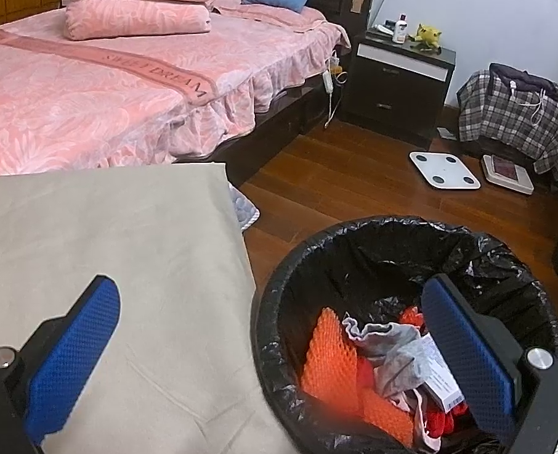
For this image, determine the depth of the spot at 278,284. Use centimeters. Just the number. 37.8
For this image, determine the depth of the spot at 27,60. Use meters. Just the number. 0.989
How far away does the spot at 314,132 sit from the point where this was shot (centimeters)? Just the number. 177.8
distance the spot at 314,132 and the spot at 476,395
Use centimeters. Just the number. 177.4
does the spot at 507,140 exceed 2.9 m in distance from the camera No.
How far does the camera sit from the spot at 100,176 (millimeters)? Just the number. 499
